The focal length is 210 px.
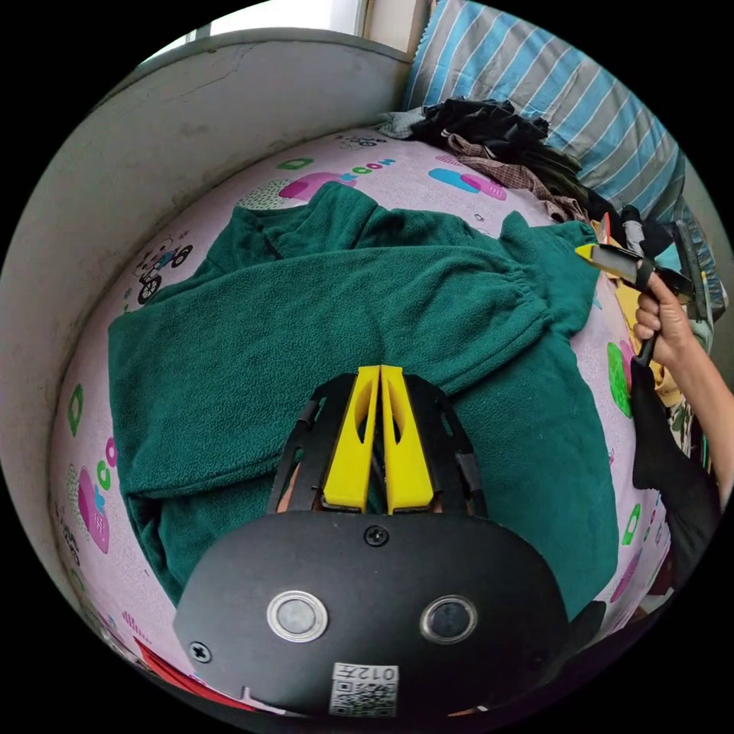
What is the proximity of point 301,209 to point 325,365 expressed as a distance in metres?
0.267

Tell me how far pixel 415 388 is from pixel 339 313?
11.7 centimetres

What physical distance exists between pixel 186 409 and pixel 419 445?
0.674 ft

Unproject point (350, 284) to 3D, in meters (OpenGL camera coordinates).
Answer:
(-0.020, 0.089, -0.200)

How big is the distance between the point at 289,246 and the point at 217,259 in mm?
89

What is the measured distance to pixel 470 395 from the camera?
0.181m

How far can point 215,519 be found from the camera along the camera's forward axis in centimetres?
13.0

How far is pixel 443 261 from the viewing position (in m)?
0.213

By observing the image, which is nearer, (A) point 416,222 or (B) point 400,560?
(B) point 400,560

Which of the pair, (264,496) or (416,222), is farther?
(416,222)

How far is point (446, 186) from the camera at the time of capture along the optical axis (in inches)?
13.61

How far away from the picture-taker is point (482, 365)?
18.4 cm

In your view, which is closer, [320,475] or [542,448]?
[320,475]

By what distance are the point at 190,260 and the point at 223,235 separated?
0.331ft

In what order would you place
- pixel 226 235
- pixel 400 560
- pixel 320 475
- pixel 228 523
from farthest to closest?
1. pixel 226 235
2. pixel 228 523
3. pixel 320 475
4. pixel 400 560

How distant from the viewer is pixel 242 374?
6.63 inches

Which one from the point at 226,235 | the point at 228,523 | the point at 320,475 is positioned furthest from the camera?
the point at 226,235

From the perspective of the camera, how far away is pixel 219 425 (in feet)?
0.511

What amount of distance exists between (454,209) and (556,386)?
1.114ft

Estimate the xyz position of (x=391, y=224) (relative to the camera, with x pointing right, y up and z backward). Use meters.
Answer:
(0.024, 0.179, -0.221)

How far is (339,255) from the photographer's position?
0.672 ft

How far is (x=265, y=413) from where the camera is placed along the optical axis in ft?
0.527

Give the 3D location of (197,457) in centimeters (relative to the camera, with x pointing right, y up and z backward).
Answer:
(-15.1, -7.2, -14.3)
